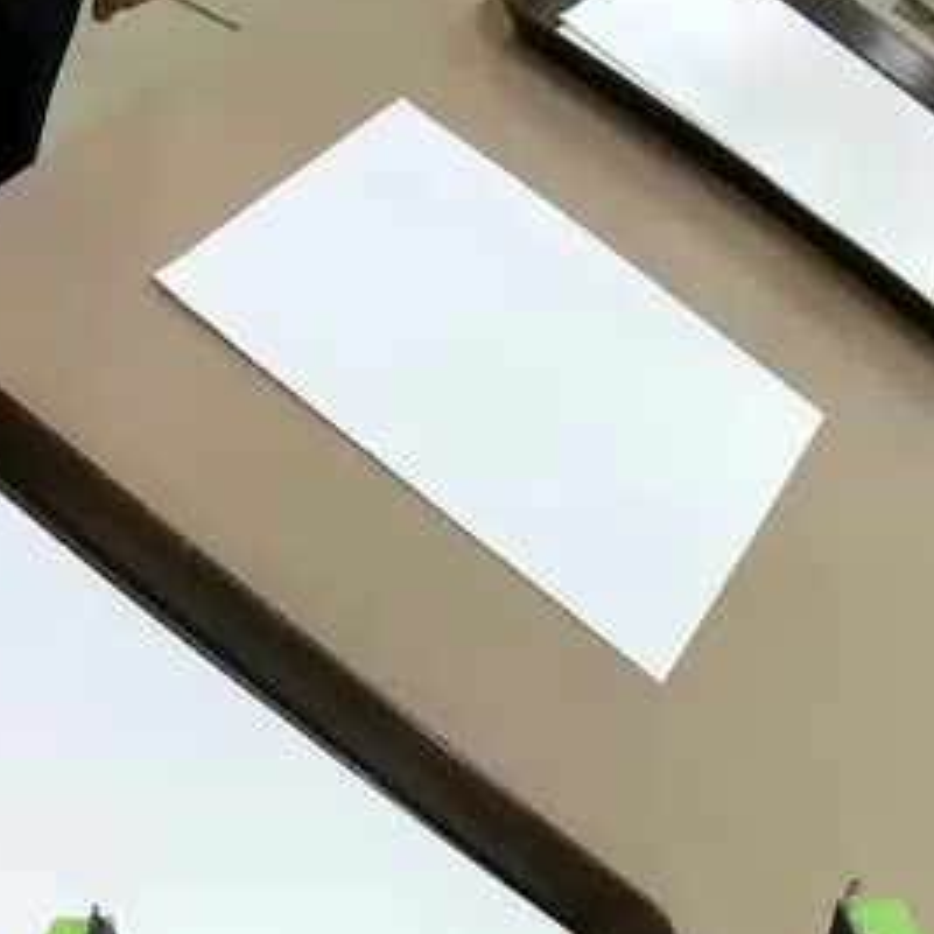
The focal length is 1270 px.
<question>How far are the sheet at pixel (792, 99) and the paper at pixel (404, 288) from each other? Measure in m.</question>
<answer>0.371 meters</answer>
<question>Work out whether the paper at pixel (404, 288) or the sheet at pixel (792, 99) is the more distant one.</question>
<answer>The sheet, I'd say.</answer>
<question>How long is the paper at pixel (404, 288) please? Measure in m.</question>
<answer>Looks like 0.293 meters.</answer>
